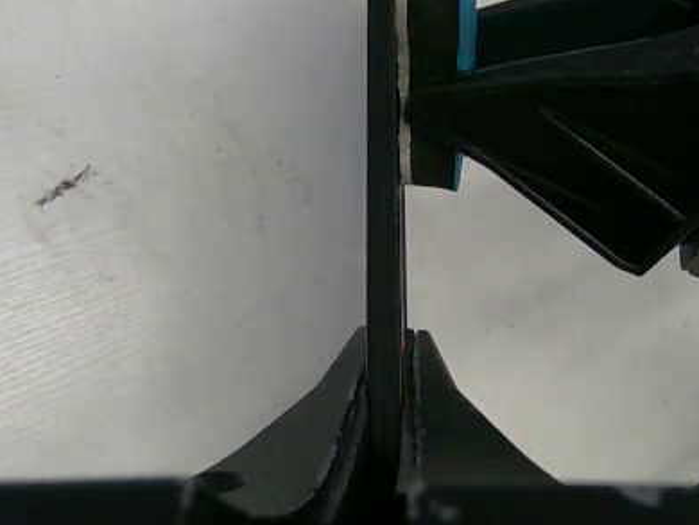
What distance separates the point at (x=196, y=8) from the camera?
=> It's roughly 0.361 m from the lens.
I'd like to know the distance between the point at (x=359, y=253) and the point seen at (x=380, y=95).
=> The distance is about 0.239 m.
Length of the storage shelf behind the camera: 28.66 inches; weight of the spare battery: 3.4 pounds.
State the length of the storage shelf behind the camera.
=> The storage shelf is 28.66 inches long.
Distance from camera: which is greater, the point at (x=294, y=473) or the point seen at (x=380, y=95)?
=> The point seen at (x=380, y=95).
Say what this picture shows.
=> A dark gripper holds a thin black flat object edge-on above a pale surface, while another black gripper at the upper right holds a dark block with a blue edge against it.
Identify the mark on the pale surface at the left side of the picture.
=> It is a dark, streaky smudge.
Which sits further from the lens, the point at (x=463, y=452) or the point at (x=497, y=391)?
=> The point at (x=497, y=391) lies farther out.
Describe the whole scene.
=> A thin, dark, flat object stands edge-on down the middle of the view, held between black gripper fingers at the bottom. At the upper right, another black gripper holds a block with pale, black and blue layers against it. The background is a whitish surface with a dark smudge on the left.
